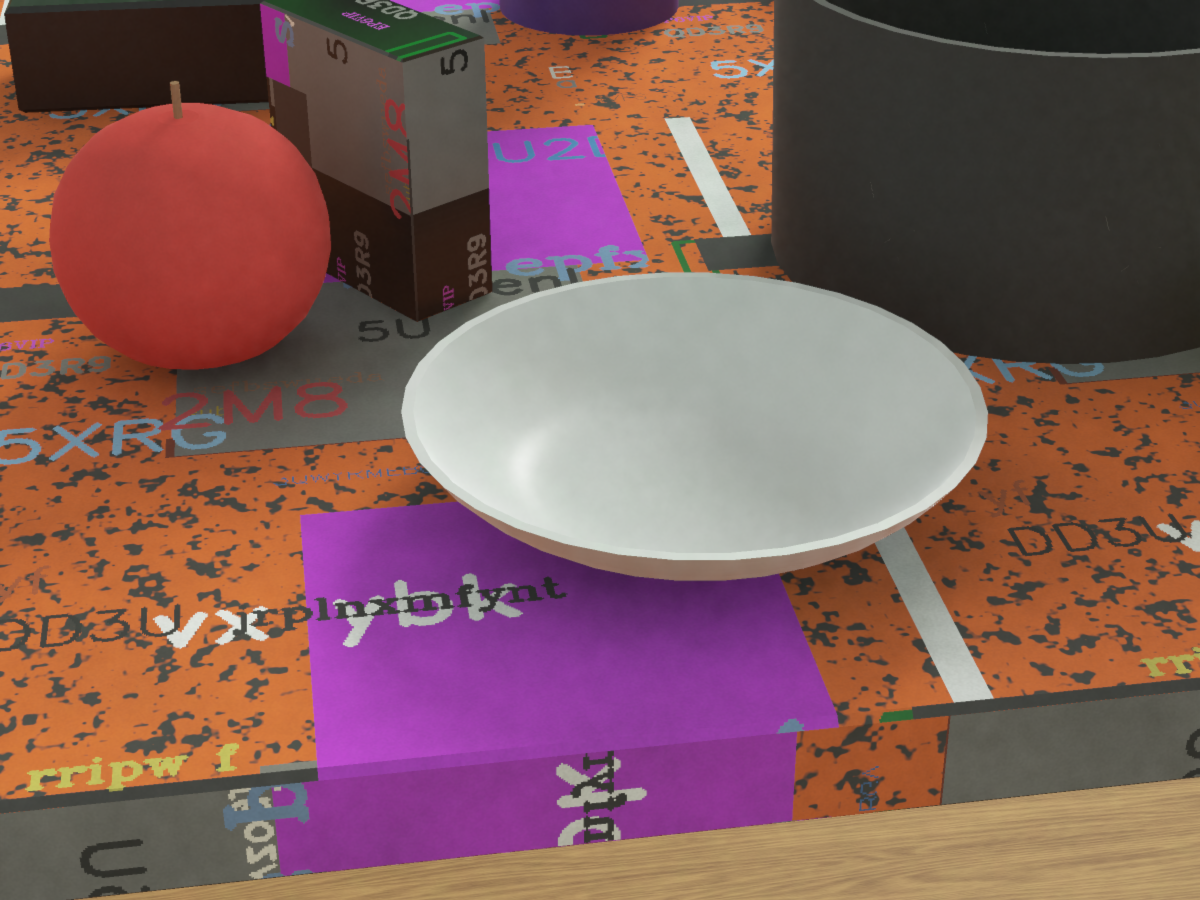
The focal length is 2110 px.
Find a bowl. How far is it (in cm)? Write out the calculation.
Location: (694, 423)
Opposite edges: (404, 426), (986, 426)
Span in pixels = 986 - 404 = 582 px
Physical span ≈ 14.7 cm
Distance from the camera = focal length × physical span / span in pixels = 2110 × 14.7 / 582 = 53.3 cm
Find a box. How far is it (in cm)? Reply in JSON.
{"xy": [388, 144], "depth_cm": 62.1}
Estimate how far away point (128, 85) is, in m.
0.79
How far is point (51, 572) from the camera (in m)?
0.53
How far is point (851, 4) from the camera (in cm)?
71.2
